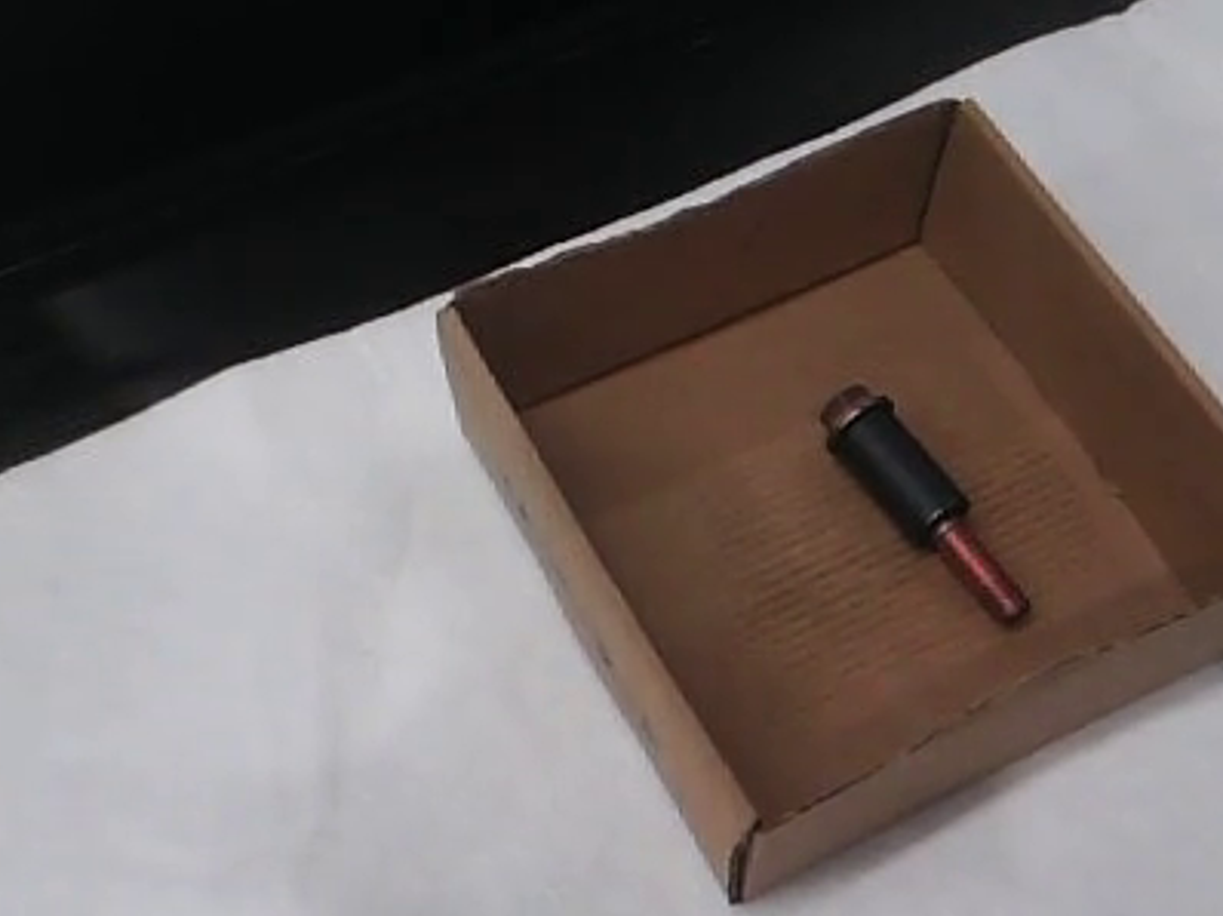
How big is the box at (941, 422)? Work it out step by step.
Real span ≈ 15.2 cm
Endpoints: (569, 614), (1146, 317)
Apparent span = √((1146 - 569)² + (614 - 317)²) = 649 px
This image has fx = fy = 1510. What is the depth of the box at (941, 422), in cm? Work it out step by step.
Distance = focal length × real span / apparent span = 1510 × 15.2 / 649 = 35.4 cm
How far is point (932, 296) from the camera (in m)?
0.419
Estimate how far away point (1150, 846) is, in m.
0.359
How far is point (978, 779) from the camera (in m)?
0.361
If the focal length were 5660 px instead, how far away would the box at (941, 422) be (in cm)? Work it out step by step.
Distance = focal length × real span / apparent span = 5660 × 15.2 / 649 = 132.6 cm
